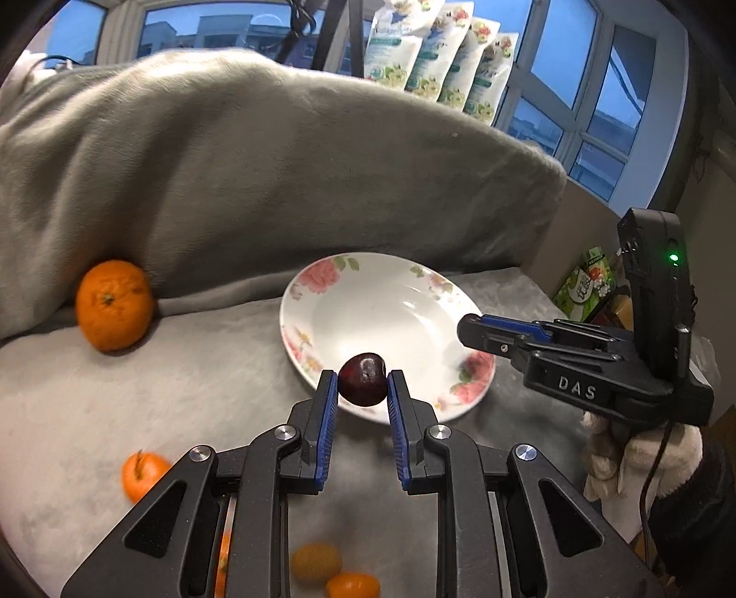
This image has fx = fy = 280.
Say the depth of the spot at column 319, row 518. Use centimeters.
Estimated at 12.8 cm.
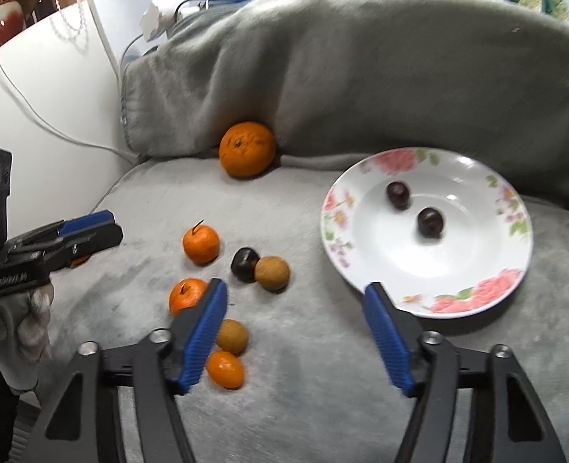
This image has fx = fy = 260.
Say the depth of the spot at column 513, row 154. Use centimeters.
Estimated at 17.4 cm.
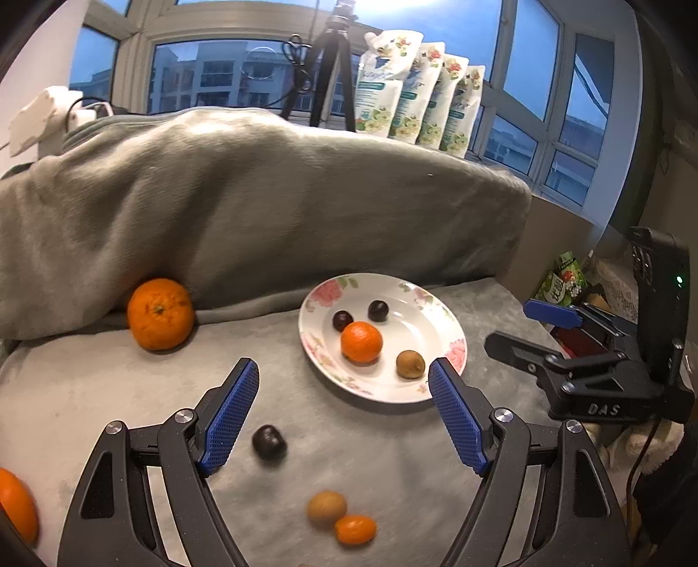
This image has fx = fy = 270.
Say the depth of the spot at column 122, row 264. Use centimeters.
Estimated at 18.2 cm.
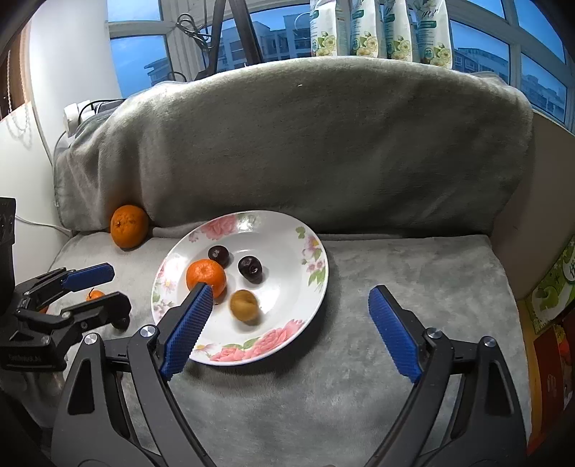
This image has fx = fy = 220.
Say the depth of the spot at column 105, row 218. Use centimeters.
Estimated at 30.4 cm.
